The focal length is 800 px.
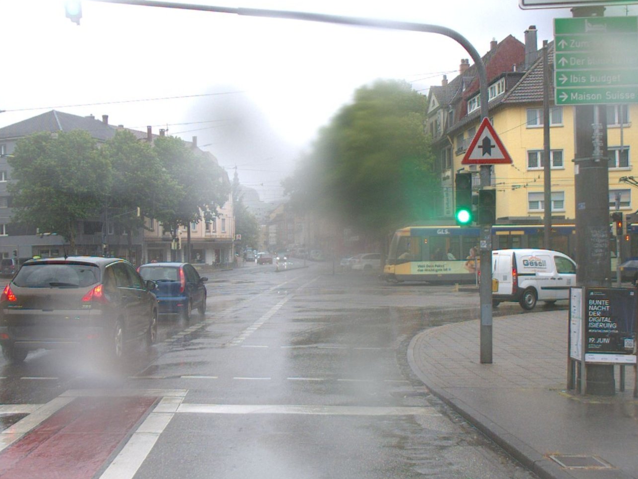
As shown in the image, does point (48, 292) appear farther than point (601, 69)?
Yes

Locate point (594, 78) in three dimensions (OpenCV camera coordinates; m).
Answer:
(3.32, -1.85, 9.74)

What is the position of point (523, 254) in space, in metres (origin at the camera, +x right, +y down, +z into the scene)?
(6.37, 0.44, 25.07)

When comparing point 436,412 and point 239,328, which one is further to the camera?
point 239,328

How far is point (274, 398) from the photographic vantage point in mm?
9257

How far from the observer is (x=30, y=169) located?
249 ft

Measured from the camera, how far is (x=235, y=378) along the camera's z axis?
10.8 meters

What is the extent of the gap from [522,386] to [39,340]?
6.69 metres

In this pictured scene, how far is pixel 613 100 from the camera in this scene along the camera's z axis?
31.0 feet

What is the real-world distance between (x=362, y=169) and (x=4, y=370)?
53.7m

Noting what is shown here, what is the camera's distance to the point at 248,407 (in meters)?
8.63

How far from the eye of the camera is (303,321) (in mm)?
20355

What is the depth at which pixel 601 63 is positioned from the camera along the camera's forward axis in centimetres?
956

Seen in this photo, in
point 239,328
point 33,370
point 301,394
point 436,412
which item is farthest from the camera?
point 239,328

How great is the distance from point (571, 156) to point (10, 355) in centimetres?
815

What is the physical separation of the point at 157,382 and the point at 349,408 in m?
2.83

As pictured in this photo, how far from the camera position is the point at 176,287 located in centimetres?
2029

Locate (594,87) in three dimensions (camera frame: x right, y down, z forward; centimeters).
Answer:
(331, -174, 972)

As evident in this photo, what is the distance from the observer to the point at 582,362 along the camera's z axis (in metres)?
9.96

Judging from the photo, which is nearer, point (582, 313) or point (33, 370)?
point (582, 313)

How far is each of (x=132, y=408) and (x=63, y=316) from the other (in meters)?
3.73

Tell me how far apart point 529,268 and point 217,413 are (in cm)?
1844

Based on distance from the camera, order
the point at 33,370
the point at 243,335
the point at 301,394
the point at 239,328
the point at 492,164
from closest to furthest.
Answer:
the point at 301,394 < the point at 33,370 < the point at 492,164 < the point at 243,335 < the point at 239,328
